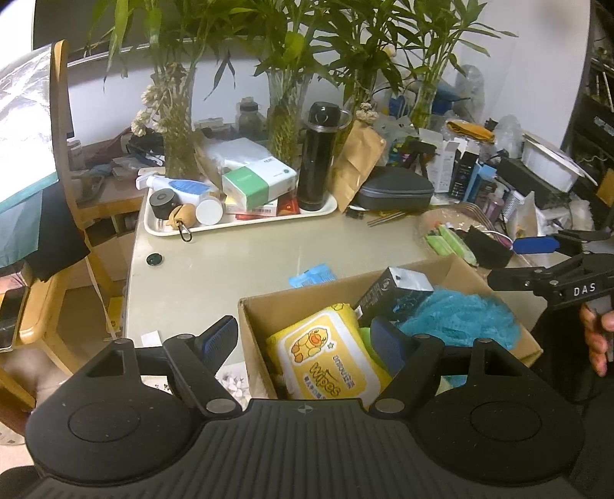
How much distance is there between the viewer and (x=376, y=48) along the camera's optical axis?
0.557m

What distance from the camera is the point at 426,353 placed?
0.082 m

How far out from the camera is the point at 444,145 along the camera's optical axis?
0.688 metres

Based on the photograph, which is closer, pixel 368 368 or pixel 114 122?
pixel 368 368

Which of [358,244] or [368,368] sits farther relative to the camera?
[358,244]

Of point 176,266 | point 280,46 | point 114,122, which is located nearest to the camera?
point 176,266

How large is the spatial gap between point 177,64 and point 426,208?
25.34 inches

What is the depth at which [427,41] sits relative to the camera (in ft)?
2.198

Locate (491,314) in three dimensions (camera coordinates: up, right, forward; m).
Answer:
(-0.056, 0.177, 0.222)

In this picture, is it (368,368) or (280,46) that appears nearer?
(368,368)

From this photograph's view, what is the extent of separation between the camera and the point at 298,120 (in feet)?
2.069

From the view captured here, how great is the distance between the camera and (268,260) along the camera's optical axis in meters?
0.513

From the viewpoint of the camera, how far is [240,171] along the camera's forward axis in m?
0.563

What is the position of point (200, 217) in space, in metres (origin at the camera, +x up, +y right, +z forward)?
(0.072, -0.199, 0.520)

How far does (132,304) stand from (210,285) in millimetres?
137

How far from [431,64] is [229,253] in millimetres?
812

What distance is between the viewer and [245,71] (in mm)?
944

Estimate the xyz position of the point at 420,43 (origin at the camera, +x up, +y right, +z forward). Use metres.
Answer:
(0.614, 0.337, 0.601)

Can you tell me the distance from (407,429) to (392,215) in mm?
654

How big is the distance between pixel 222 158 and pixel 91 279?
0.524 metres

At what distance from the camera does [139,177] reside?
606 millimetres

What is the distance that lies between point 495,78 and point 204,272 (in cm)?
161.2

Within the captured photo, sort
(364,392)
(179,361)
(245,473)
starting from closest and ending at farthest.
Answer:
(245,473) < (179,361) < (364,392)
